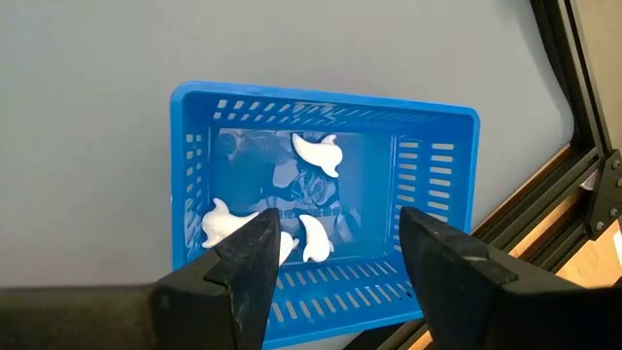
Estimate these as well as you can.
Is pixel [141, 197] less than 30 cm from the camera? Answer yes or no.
yes
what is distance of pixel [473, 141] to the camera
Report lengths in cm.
17.0
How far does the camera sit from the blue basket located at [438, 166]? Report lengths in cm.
18.9
